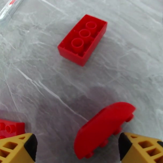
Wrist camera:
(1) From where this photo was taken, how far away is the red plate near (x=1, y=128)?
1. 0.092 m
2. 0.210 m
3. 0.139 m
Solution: 1. 0.092 m
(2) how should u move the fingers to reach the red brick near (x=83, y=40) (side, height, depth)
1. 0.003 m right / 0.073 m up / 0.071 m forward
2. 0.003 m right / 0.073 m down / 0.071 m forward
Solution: 1. 0.003 m right / 0.073 m up / 0.071 m forward
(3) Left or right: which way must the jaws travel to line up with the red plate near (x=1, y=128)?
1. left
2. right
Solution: 1. left
